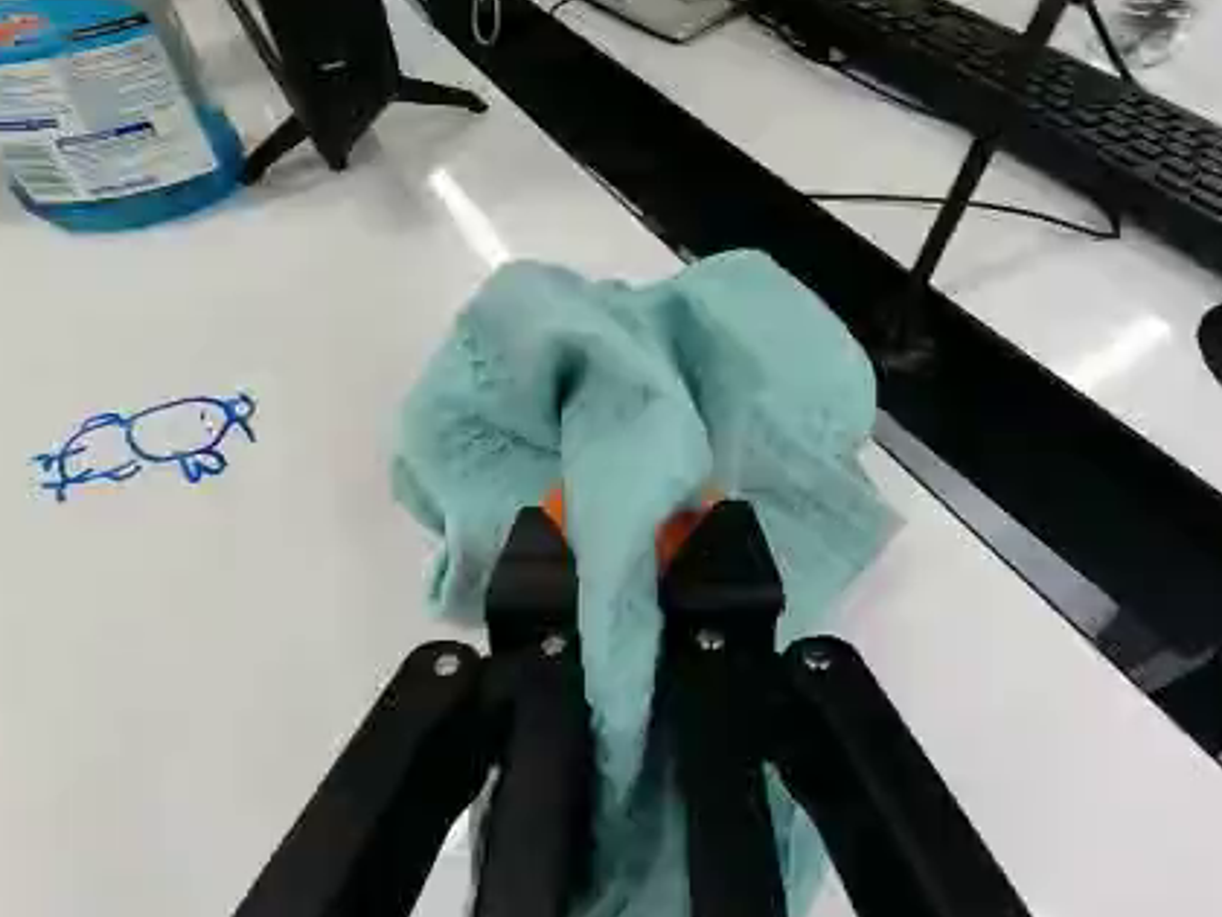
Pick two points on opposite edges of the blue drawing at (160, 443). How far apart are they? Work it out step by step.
True span: about 8.7 cm
Opposite edges: (32, 462), (251, 430)
Span in pixels = sqrt((251 - 32)^2 + (462 - 430)^2) = 221 px
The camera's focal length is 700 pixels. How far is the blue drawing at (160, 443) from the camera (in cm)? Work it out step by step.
Distance = focal length * true span / span in pixels = 700 * 8.7 / 221 = 27.6 cm
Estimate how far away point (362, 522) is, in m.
0.269
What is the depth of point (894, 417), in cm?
32.5
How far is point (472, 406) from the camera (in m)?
0.173
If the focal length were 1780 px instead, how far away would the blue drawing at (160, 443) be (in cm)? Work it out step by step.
Distance = focal length * true span / span in pixels = 1780 * 8.7 / 221 = 70.1 cm
